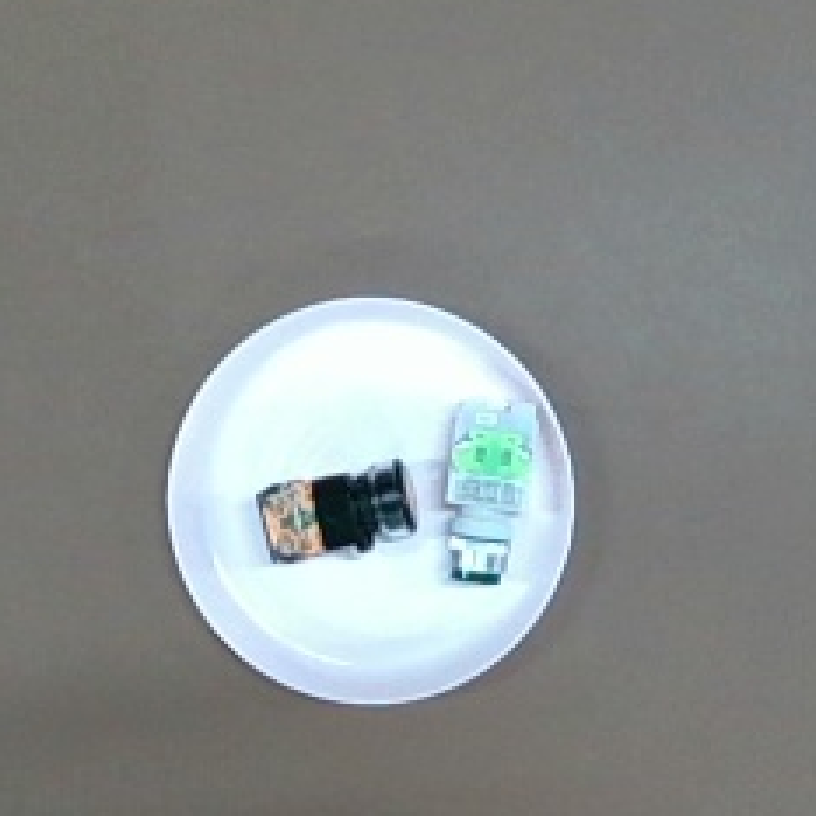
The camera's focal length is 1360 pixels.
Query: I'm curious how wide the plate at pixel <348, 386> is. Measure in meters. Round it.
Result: about 0.18 m
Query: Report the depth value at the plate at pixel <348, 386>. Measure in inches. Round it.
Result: about 24 in
